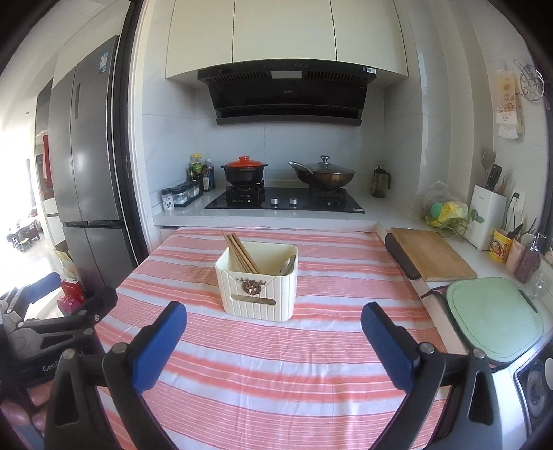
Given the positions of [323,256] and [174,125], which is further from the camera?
[174,125]

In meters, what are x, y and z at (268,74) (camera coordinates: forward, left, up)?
(0.848, 0.021, 0.842)

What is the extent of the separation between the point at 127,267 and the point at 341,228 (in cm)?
115.7

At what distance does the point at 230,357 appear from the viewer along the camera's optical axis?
0.354 m

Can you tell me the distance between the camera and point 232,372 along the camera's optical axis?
0.321 m

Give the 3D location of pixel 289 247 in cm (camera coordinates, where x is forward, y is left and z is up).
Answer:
(49.6, -3.8, -1.8)

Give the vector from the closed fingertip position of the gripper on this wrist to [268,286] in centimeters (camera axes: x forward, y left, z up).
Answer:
(27.1, 1.0, -5.2)

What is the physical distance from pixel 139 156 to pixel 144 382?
977 millimetres

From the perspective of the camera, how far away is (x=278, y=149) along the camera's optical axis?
1.276m

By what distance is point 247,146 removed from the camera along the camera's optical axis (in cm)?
128.6

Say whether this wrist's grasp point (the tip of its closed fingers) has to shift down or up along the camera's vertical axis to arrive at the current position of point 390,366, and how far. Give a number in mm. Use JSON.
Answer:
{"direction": "down", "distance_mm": 23}

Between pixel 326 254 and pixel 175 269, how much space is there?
0.488 meters

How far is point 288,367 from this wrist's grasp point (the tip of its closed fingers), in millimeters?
286

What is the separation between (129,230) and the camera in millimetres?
886

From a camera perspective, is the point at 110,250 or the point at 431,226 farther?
the point at 110,250

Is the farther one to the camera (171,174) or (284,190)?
(284,190)

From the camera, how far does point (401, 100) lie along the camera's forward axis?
809 mm

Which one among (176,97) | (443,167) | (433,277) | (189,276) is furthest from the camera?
(176,97)

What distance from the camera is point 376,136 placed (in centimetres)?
114.6

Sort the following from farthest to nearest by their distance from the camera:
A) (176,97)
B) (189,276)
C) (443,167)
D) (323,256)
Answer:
(176,97) → (443,167) → (323,256) → (189,276)

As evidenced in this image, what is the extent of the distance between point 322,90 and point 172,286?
116.1 centimetres

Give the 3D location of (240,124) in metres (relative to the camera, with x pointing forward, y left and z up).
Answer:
(1.225, 0.209, 0.745)

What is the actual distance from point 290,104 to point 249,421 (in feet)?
4.314

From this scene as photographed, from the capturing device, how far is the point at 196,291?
1.714 ft

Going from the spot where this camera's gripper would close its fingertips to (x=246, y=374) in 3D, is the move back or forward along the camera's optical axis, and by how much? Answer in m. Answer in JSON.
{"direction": "forward", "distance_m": 0.193}

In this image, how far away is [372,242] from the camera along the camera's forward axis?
75.9 centimetres

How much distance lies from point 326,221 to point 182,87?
1.159 meters
